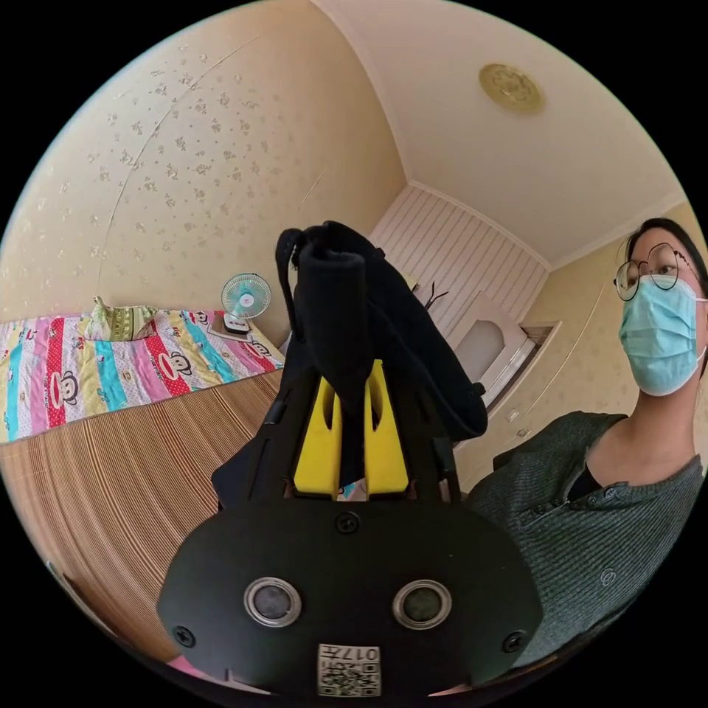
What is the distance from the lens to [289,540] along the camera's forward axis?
0.041m

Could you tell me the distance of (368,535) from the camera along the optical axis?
0.142 feet

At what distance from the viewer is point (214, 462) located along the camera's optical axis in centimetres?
64.8

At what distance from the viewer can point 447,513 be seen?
4.7cm

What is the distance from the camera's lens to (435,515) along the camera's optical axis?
0.153 feet

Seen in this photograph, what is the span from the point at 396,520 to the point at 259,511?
1.52 inches

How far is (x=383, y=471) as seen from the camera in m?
0.065

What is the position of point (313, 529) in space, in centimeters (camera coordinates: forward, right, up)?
(4.4, -1.2, -4.5)

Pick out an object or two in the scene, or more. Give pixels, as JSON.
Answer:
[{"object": "small fan", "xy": [246, 296]}, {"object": "black pants", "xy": [369, 316]}, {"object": "ribbed bamboo mat", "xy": [125, 471]}, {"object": "striped cartoon sheet", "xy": [110, 369]}]

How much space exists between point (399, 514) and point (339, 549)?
1.9cm

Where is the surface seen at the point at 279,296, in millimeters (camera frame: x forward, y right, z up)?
(1932, -776, 654)

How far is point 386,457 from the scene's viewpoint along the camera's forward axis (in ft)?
0.227

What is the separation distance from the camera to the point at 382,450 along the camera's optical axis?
0.234 feet
